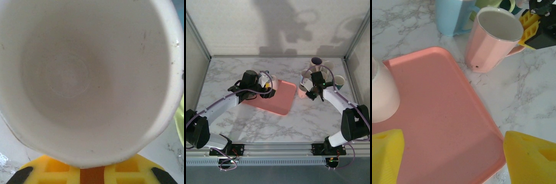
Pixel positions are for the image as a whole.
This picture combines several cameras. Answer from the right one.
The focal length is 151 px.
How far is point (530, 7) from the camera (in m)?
0.19
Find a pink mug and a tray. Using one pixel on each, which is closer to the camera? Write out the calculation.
Pink mug: at (493, 40), depth ≈ 23.3 cm
Tray: at (446, 126), depth ≈ 27.0 cm
Depths: 23.3 < 27.0
Answer: pink mug
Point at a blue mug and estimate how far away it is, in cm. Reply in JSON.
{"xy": [451, 15], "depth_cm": 29.9}
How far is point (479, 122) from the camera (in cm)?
28.7
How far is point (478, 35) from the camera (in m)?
0.25
